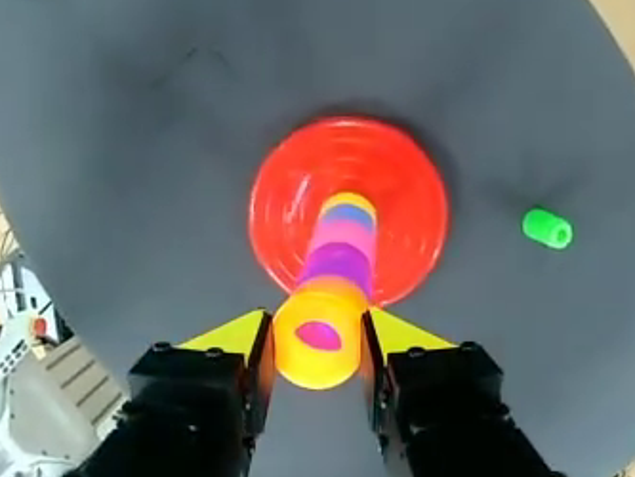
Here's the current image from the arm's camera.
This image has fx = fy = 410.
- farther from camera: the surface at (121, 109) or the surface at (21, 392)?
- The surface at (21, 392) is further.
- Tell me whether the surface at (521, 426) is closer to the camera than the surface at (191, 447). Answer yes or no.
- No.
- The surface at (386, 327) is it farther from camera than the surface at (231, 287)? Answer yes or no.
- No.
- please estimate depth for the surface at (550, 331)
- Around 14.4 inches.
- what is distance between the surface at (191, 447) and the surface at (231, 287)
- Around 12.6 inches, point to point.
